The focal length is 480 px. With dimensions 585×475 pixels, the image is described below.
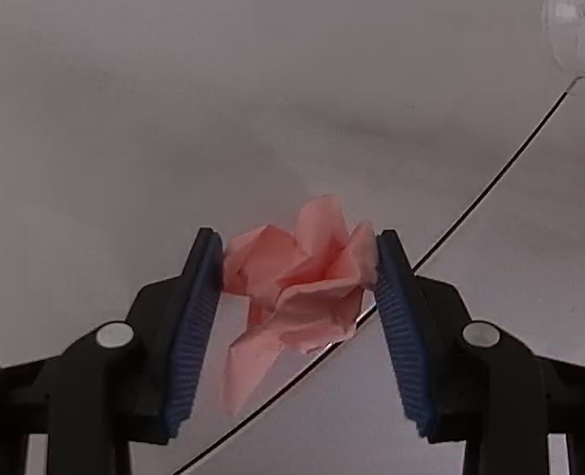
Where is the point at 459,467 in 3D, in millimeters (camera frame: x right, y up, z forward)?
(47, -69, 123)

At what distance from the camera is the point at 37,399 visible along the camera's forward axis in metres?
0.069

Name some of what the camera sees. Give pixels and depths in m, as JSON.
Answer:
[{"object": "white table", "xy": [69, 14], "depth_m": 0.139}, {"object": "crumpled pink paper", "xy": [299, 287], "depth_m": 0.096}]

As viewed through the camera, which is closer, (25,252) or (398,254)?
(398,254)

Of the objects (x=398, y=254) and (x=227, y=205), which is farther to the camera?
(x=227, y=205)

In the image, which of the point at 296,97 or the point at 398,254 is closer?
the point at 398,254

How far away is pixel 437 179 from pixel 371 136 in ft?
0.077

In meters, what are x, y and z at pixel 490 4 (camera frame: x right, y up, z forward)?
(0.074, 0.083, 0.151)

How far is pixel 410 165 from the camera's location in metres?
0.138

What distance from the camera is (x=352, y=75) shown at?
0.142 m

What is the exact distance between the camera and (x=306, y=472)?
4.76 inches

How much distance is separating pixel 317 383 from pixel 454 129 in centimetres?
8.5

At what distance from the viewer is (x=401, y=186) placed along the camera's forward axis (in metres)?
0.136

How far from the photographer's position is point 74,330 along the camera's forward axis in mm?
123

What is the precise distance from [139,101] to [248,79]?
0.112 feet

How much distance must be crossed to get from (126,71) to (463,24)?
11.5 centimetres

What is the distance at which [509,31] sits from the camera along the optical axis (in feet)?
0.490

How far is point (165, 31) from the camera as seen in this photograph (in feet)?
0.460
